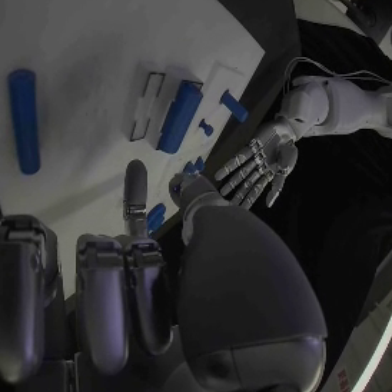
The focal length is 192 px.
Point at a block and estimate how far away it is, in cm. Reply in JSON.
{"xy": [178, 116], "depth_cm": 17.8}
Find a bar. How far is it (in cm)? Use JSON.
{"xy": [23, 120], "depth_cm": 7.9}
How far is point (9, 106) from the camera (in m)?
0.078
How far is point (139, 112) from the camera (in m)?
0.168
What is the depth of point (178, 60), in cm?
15.7
